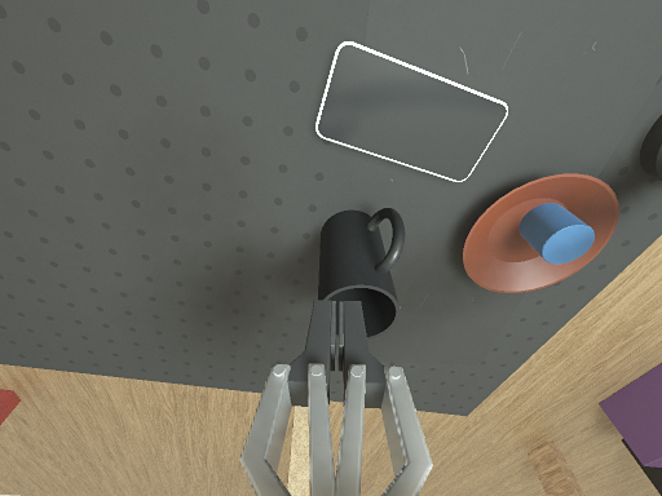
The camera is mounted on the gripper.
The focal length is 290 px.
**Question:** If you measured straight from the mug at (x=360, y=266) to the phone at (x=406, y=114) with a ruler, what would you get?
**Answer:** Close to 5.3 inches.

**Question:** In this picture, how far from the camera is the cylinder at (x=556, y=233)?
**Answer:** Looks like 10.7 inches.

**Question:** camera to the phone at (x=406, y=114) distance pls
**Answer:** I'd say 9.7 inches.

